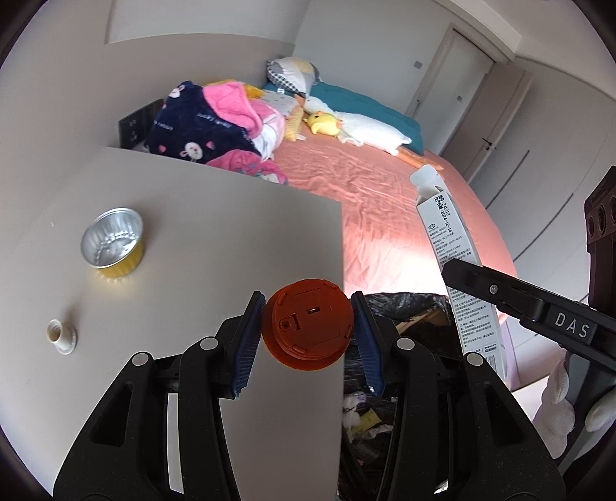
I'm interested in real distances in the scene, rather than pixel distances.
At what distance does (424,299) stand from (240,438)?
1.399 ft

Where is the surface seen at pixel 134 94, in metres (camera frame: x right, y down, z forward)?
(-0.384, -0.331, 0.333)

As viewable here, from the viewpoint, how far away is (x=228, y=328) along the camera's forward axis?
8.6 centimetres

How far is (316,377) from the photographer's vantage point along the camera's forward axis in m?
0.209

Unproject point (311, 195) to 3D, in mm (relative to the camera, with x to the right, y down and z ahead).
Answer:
(4, -85, 396)

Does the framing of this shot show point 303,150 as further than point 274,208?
Yes

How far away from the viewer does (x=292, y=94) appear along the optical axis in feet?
4.947

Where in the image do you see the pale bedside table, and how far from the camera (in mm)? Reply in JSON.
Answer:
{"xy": [192, 239], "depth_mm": 265}

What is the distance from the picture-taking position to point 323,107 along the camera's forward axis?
138.0 cm

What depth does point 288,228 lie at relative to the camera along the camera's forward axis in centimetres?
32.8

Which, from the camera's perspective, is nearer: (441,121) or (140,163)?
(140,163)

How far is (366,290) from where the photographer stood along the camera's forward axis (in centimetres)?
101.8

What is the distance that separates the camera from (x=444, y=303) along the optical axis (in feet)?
1.476

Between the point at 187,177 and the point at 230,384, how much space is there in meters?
0.355

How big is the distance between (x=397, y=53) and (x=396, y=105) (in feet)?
2.318

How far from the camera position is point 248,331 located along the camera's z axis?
0.086 meters

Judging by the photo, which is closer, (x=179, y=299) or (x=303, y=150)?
(x=179, y=299)

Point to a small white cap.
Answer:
(62, 336)

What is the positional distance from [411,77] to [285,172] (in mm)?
2546

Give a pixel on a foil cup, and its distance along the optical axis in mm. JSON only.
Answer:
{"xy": [112, 242], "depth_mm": 218}
